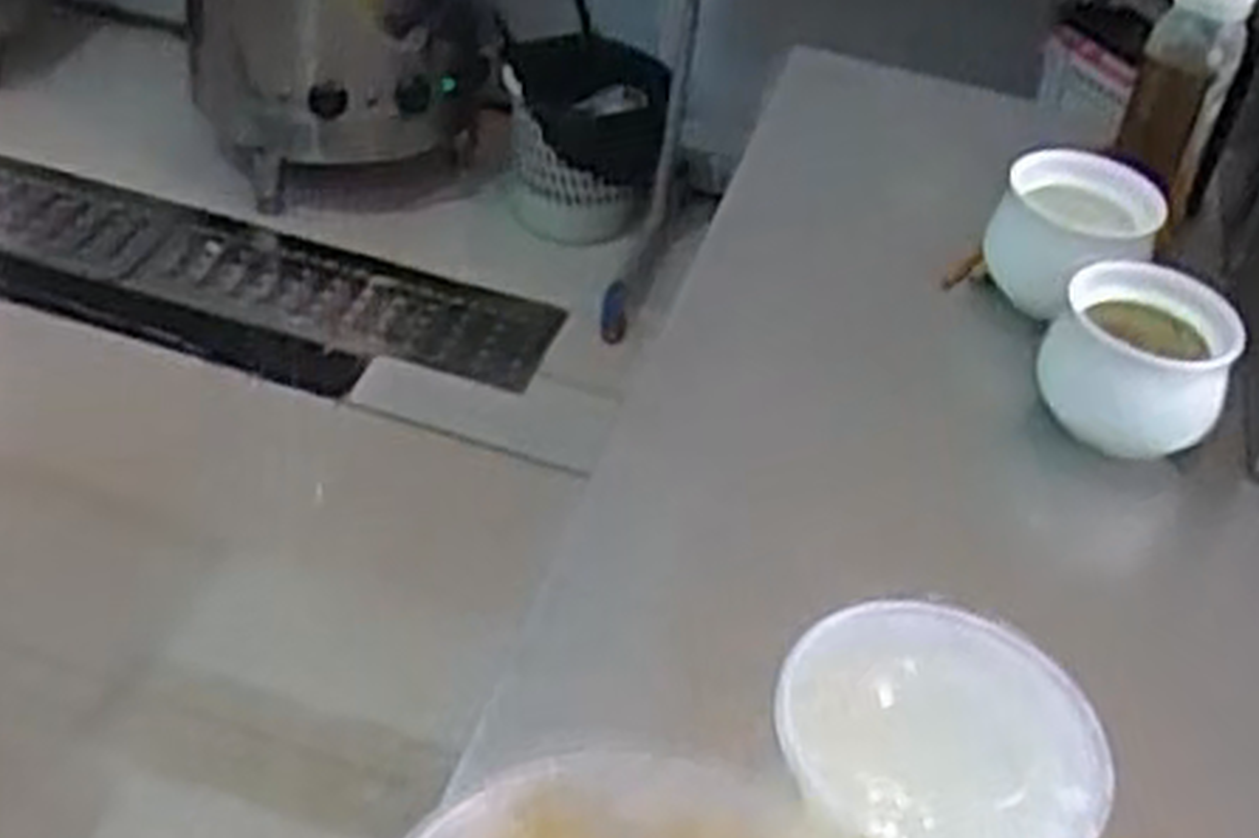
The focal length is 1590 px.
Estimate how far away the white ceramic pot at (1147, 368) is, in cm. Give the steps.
Edge pixels: (1035, 356), (1242, 356)
Actual span ≈ 10.5 cm
Apparent span = 1242 - 1035 = 207 px
Depth = focal length · actual span / apparent span = 1590 · 10.5 / 207 = 80.7 cm
